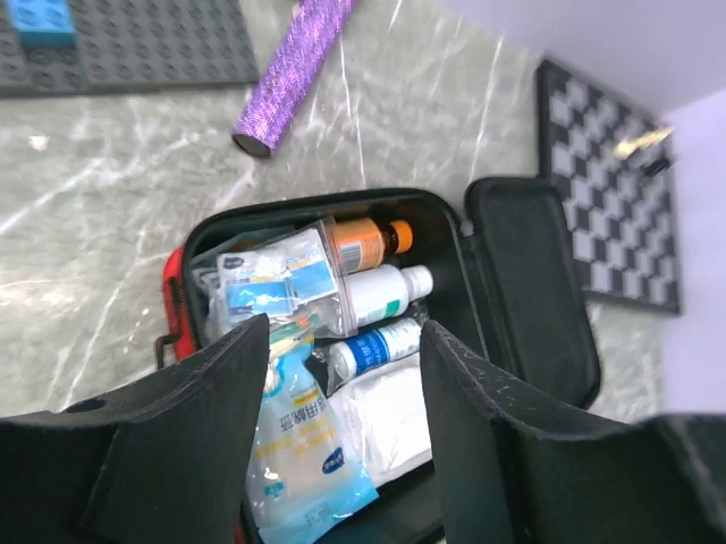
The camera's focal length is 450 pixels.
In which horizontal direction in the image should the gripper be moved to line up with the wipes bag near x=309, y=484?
left
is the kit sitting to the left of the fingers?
No.
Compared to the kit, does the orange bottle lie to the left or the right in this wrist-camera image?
left
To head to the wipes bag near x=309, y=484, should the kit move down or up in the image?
down
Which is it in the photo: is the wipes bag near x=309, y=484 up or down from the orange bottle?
down
